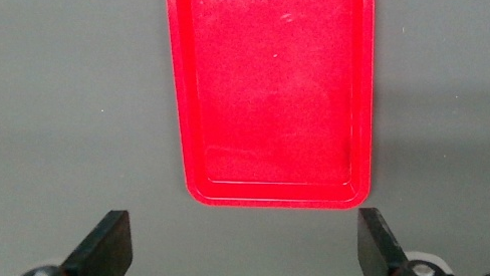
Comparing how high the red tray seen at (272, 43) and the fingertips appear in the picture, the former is higher.
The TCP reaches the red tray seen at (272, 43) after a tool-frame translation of 13 millimeters to the right, 89 millimeters up and 373 millimeters forward.
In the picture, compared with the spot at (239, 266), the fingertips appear higher.
